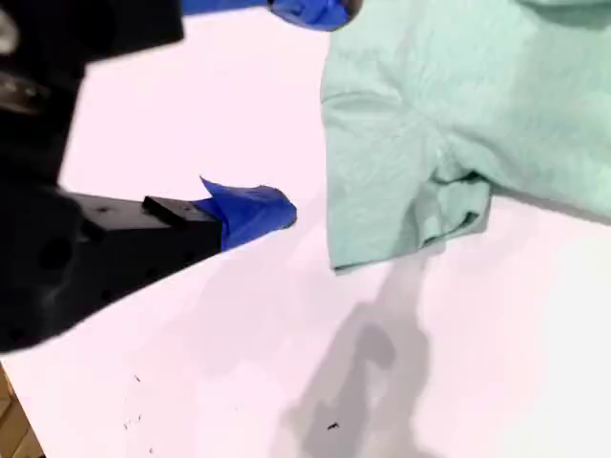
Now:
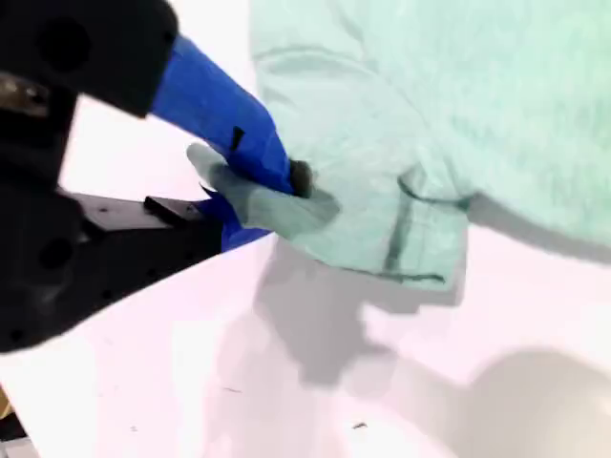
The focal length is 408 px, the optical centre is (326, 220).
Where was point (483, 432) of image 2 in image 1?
[411, 413]
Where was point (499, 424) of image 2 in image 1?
[420, 405]
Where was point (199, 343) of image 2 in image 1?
[209, 370]
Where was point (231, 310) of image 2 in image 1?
[238, 342]
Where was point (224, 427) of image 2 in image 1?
[227, 439]
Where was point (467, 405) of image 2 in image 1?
[401, 394]
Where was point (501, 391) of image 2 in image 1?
[421, 382]
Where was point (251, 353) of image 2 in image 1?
[252, 375]
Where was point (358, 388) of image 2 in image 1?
[330, 393]
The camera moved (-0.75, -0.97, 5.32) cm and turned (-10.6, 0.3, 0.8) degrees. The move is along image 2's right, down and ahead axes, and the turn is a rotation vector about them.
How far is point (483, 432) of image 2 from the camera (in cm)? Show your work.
In image 1: (411, 413)
Lens distortion: too large to triangulate
Depth ≈ 9.5 cm
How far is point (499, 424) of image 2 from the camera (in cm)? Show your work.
In image 1: (420, 405)
Lens distortion: too large to triangulate
Depth ≈ 9.3 cm
